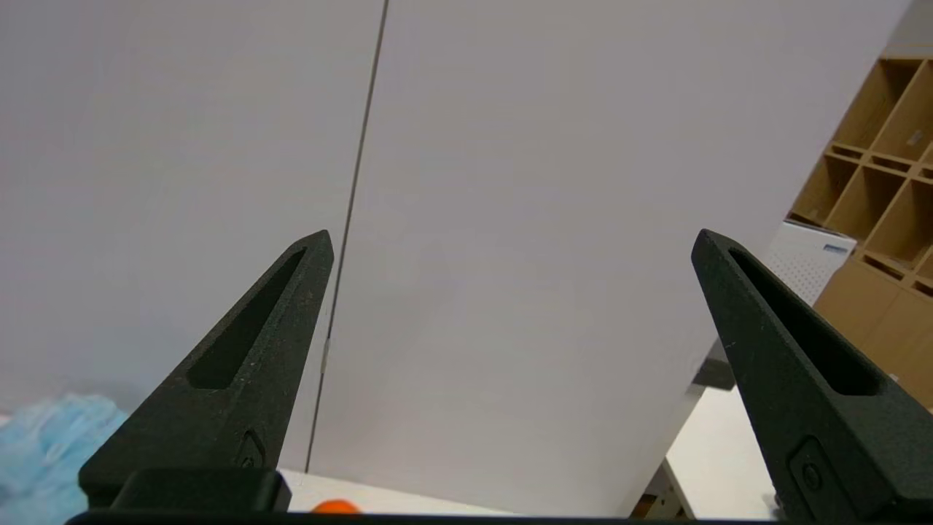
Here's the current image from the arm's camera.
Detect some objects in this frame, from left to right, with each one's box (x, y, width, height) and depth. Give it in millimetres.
light blue plastic bag: [0, 394, 127, 131]; 431 mm
wooden cubby shelf: [825, 166, 81, 76]; 2679 mm

